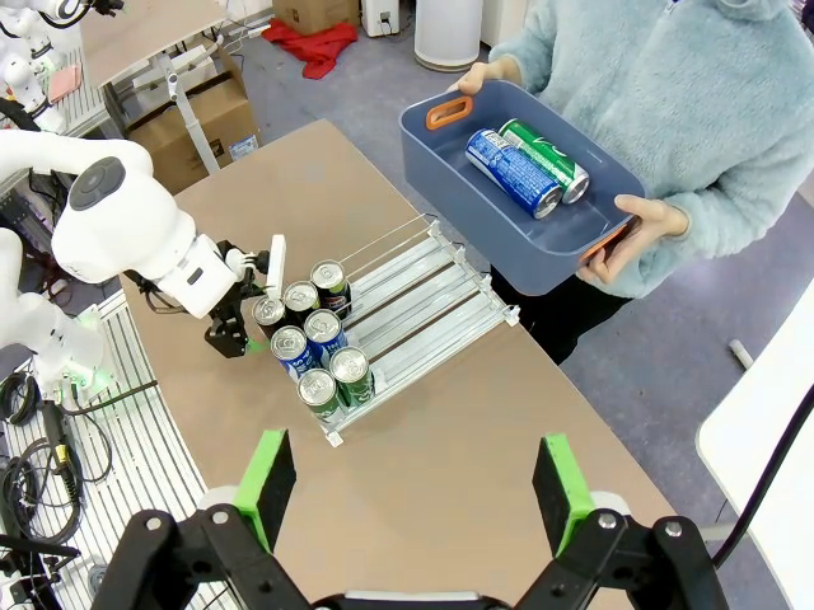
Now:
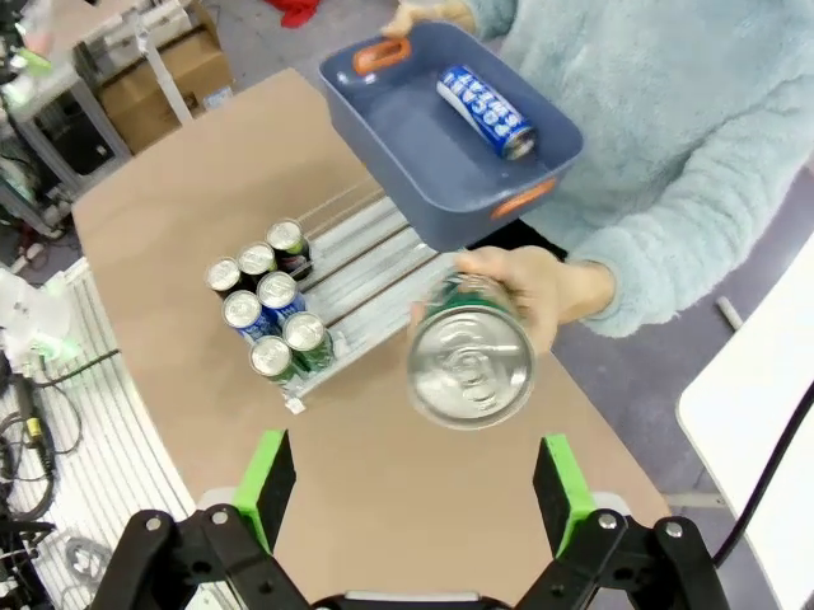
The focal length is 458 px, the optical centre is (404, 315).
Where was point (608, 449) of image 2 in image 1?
[632, 477]
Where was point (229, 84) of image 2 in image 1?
[254, 133]
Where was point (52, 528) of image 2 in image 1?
[76, 553]
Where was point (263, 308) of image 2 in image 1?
[309, 342]
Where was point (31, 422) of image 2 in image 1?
[59, 449]
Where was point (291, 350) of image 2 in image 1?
[337, 382]
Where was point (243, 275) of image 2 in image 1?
[289, 311]
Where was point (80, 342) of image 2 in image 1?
[113, 374]
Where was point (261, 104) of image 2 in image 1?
[297, 152]
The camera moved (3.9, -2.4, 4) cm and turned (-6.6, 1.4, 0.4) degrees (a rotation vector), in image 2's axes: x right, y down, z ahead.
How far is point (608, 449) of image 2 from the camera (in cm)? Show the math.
In image 1: (632, 477)
Lens distortion: too large to triangulate
Estimated depth ≈ 65.1 cm
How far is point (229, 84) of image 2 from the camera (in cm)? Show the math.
In image 1: (254, 133)
Lens distortion: too large to triangulate
Estimated depth ≈ 186.0 cm
